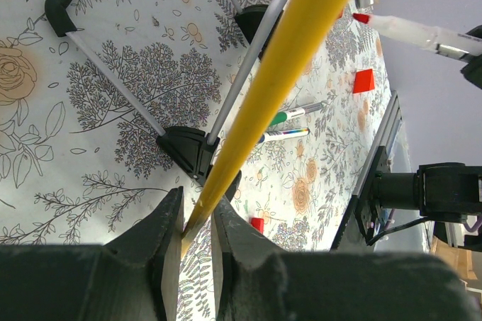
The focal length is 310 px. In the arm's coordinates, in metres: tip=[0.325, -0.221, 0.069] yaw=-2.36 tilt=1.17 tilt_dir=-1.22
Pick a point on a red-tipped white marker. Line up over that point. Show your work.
Red-tipped white marker: at (437, 40)
Going straight down, the gripper lands at: (128, 195)
Gap right in the picture ~ 0.053 m
Gap up in the picture ~ 0.067 m
Picture right, in the arm's axes = (cos(yaw), sin(yaw)) = (cos(-2.36), sin(-2.36)) = (-0.710, -0.704)
Picture up, in the arm's axes = (-sin(yaw), cos(yaw)) = (0.704, -0.710)
Move = gap right * picture right + gap up * picture up = 0.053 * (-0.710, -0.704) + 0.067 * (0.704, -0.710) = (0.010, -0.085) m
Target = tip + move = (0.325, -0.221) + (0.010, -0.085) = (0.335, -0.306) m
Length of the move = sqrt(0.010**2 + (-0.085)**2) = 0.086 m
Lined up to begin with (within 0.02 m)? 0.086 >= 0.02, so no
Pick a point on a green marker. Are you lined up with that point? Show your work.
Green marker: at (291, 114)
Going straight down, the gripper lands at: (128, 195)
Gap right in the picture ~ 0.194 m
Gap up in the picture ~ 0.088 m
Picture right, in the arm's axes = (cos(yaw), sin(yaw)) = (cos(-2.36), sin(-2.36)) = (-0.710, -0.704)
Picture up, in the arm's axes = (-sin(yaw), cos(yaw)) = (0.704, -0.710)
Move = gap right * picture right + gap up * picture up = 0.194 * (-0.710, -0.704) + 0.088 * (0.704, -0.710) = (-0.076, -0.199) m
Target = tip + move = (0.325, -0.221) + (-0.076, -0.199) = (0.249, -0.420) m
Length of the move = sqrt((-0.076)**2 + (-0.199)**2) = 0.213 m
Lined up (within 0.02 m)? 0.213 >= 0.02, so no
